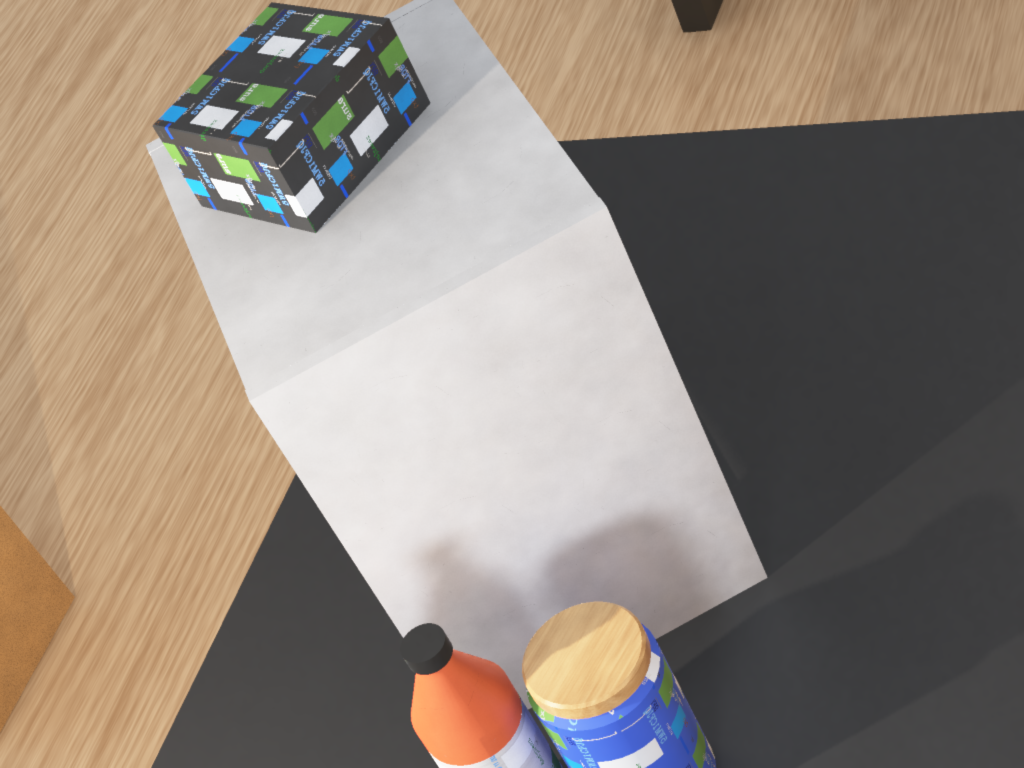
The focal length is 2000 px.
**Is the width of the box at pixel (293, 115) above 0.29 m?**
no

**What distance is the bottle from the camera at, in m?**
From where the picture was taken, the bottle is about 1.2 m away.

